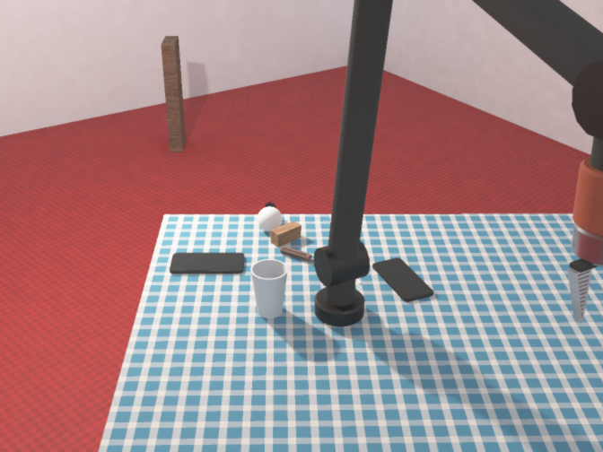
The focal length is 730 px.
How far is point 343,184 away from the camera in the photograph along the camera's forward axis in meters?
1.207

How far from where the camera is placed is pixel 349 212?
4.046 ft

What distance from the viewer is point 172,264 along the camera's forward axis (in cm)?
151.2

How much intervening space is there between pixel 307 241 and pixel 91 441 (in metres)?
0.862

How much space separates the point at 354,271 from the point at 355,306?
7.9cm

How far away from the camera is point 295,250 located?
1.548m

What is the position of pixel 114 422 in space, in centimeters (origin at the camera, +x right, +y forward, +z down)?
(-29.0, 113.2, 30.6)

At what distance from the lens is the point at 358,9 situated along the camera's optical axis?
1042mm

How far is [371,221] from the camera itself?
169.4 cm

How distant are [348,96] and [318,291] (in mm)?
420

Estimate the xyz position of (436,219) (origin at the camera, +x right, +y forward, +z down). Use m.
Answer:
(0.315, 1.709, -0.016)

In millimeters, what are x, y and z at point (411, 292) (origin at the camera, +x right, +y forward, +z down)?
(215, 1434, 131)

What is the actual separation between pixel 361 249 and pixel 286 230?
1.032 feet

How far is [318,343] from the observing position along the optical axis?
1.309 metres

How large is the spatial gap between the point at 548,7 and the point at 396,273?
81.9 centimetres

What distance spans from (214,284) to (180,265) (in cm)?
9.2

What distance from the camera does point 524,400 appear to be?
3.902 feet

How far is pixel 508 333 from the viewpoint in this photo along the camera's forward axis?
1.341 meters
